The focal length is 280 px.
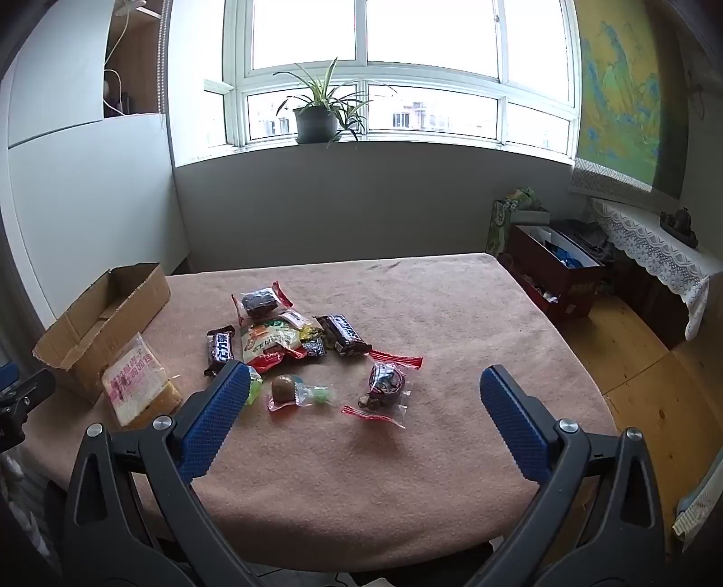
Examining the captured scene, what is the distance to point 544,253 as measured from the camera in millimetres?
672

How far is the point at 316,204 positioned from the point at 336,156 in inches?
6.62

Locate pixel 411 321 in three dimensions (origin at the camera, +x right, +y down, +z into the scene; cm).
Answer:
(6.3, 4.7, 35.3)

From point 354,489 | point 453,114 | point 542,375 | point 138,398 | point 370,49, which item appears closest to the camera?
point 354,489

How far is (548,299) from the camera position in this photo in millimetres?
654

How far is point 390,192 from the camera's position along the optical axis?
2.828 feet

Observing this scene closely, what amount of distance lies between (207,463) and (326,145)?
2.799 feet

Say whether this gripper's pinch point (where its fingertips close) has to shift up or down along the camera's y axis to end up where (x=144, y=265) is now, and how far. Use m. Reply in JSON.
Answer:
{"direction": "up", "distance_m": 0.072}

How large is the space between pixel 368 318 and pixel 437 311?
3.72 inches

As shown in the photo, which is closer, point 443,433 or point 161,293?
point 443,433

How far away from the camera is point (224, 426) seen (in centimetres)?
8.0

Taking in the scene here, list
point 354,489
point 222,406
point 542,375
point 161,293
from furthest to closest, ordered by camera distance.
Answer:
1. point 161,293
2. point 542,375
3. point 354,489
4. point 222,406

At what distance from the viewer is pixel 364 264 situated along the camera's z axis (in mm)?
480

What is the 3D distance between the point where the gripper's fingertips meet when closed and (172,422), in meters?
0.090

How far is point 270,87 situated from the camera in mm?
1202

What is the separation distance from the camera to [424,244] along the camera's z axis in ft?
3.177

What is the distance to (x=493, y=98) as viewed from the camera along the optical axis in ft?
4.355

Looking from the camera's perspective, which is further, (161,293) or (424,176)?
(424,176)

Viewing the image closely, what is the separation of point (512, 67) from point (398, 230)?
1500 mm

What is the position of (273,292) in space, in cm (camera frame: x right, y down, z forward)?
(-12.3, 1.0, 36.8)

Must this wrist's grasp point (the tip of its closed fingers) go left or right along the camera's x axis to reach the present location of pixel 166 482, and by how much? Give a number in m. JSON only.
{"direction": "left", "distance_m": 0.047}

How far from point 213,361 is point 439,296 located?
0.311m

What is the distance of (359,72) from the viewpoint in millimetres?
1202

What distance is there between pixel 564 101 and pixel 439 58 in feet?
3.241

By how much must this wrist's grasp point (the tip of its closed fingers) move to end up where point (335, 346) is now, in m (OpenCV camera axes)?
(-0.031, 0.031, 0.175)

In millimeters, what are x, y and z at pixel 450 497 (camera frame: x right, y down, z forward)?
(67, 164, 161)
